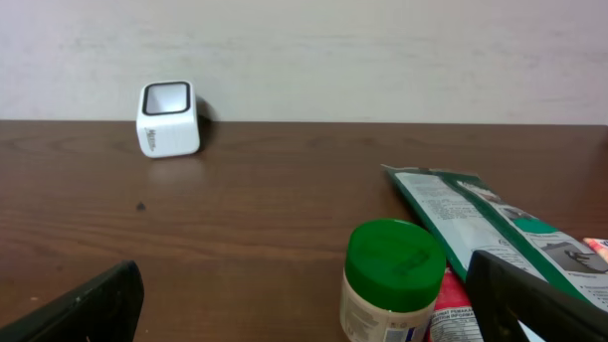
With the spot at [263, 187] as zero, what's the depth of the spot at [213, 16]? (in cm) Leave out the unit.
8.7
With the spot at [329, 239] as zero, what's the depth of the spot at [263, 67]? (in cm) Leave out the unit.
21.1
With the spot at [143, 223] as zero, what's the depth of the spot at [471, 47]? (in cm) Leave out the unit.
16.3
